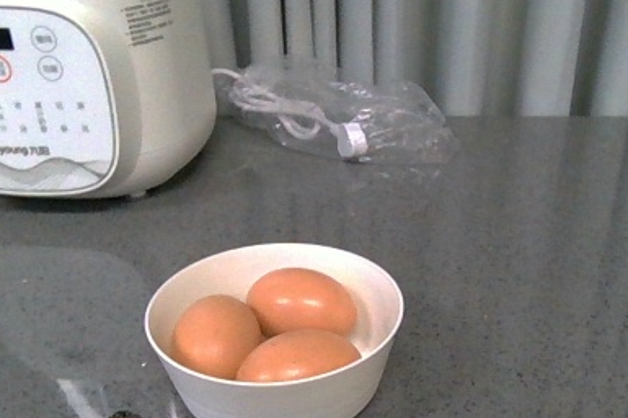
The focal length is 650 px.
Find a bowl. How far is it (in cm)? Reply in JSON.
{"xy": [266, 413], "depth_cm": 26.1}
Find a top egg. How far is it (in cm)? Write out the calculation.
Position in the image: (291, 299)
Endpoints: (247, 302), (354, 302)
Size in pixels = 354 − 247 = 107 px
True size ≈ 5.3 cm
Distance = focal length × true size ÷ size in pixels = 650 × 5.3 ÷ 107 = 32.2 cm
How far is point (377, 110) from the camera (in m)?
0.577
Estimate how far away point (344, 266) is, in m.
0.335
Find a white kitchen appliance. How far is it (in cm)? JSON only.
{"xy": [53, 43], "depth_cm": 42.0}
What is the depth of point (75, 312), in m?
0.378
